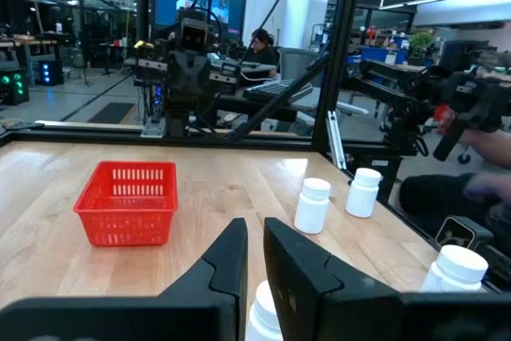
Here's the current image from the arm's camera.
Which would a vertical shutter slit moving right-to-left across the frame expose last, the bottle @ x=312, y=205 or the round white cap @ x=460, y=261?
the bottle
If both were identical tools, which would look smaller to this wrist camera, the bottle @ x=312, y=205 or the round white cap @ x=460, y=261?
the bottle
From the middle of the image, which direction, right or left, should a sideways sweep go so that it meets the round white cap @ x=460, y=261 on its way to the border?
right
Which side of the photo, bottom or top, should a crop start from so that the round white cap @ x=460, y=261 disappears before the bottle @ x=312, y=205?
bottom
